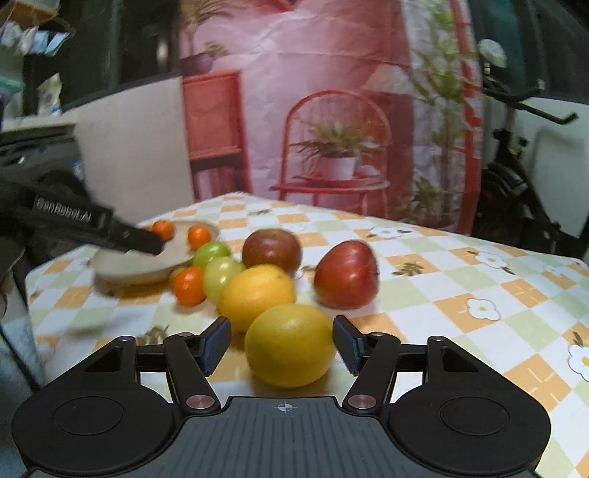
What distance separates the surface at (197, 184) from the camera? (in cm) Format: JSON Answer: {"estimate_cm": 91.8}
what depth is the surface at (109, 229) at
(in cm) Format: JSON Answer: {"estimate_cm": 14.3}
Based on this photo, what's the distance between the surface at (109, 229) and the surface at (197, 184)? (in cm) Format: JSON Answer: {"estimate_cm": 83.4}
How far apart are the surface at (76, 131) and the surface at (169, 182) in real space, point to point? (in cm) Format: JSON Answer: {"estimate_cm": 61.8}
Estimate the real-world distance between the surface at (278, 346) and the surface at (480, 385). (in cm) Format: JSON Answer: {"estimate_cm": 11.0}
